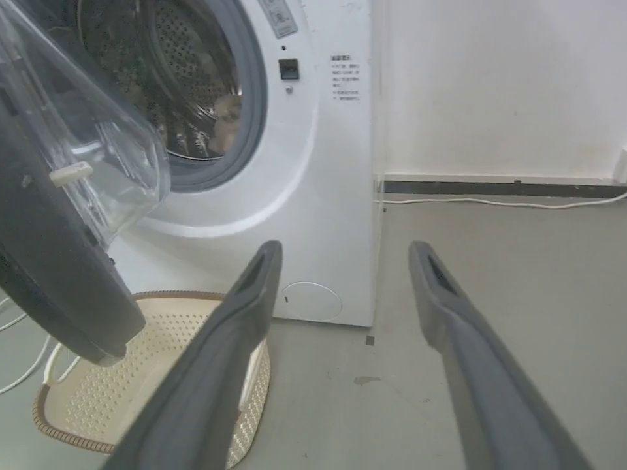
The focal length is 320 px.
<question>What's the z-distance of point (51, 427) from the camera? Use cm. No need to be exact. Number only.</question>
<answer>41</answer>
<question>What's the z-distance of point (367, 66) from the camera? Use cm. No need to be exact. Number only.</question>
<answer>33</answer>
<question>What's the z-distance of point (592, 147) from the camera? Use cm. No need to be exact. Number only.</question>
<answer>81</answer>
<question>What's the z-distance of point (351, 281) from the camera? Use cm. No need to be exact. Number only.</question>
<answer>54</answer>
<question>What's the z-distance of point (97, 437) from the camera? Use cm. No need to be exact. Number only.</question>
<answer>50</answer>
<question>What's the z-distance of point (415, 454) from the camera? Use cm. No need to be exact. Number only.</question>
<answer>46</answer>
